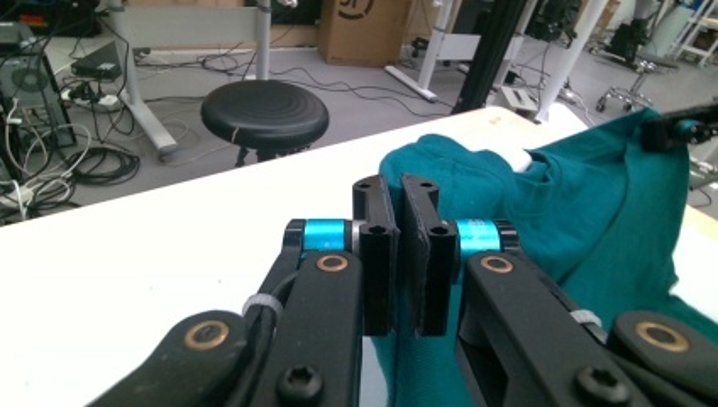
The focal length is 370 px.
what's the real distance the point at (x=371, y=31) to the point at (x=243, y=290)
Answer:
roughly 2.34 meters
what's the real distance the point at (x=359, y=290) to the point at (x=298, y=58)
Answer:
roughly 2.54 meters
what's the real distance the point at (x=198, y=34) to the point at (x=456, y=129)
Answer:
roughly 1.34 meters
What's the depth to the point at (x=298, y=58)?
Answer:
roughly 2.39 meters
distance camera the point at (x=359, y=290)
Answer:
roughly 0.07 meters
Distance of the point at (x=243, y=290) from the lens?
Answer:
roughly 0.26 meters
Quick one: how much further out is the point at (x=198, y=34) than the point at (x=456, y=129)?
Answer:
roughly 0.92 meters
